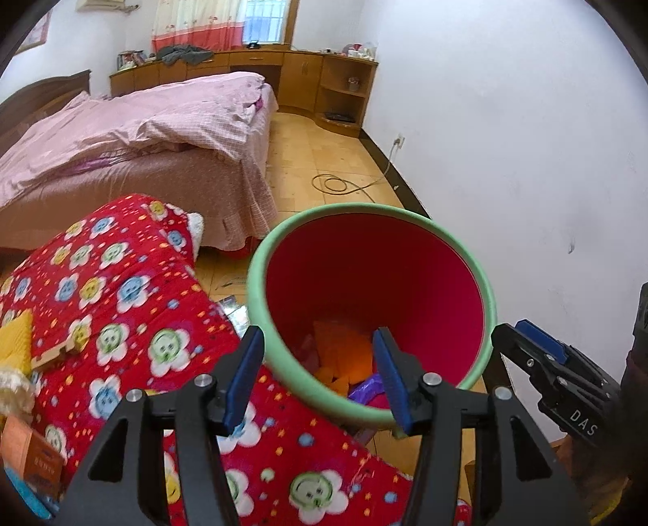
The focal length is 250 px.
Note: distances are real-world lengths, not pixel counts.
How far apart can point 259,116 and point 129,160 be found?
61.7 centimetres

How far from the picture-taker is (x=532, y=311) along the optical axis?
0.59 metres

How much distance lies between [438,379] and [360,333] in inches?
14.56

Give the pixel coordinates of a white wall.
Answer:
[528,161]

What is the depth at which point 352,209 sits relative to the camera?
0.956ft

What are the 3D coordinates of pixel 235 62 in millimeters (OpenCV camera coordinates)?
(-984, -2259, 1998)

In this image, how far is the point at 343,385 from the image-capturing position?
35.6 centimetres

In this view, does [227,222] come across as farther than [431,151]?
No

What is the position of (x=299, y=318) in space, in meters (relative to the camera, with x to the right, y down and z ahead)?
(-0.038, 0.088, 0.385)

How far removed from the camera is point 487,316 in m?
0.21

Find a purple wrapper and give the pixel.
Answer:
(367, 388)

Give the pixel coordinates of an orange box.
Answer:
(31, 457)

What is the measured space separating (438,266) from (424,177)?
112.3 cm

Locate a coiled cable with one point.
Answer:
(337, 183)

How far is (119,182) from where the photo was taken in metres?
0.56

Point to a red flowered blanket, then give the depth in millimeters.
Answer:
(121, 283), 181 millimeters

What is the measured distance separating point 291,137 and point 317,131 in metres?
0.34

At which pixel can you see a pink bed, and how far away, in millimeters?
[142, 133], 533 millimeters

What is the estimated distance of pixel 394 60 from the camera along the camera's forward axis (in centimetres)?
137.9

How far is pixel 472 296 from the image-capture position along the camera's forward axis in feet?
0.80

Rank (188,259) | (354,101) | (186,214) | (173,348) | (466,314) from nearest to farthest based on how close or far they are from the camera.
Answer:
(173,348)
(466,314)
(188,259)
(186,214)
(354,101)

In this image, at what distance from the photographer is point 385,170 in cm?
168.1

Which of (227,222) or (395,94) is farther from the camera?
(395,94)
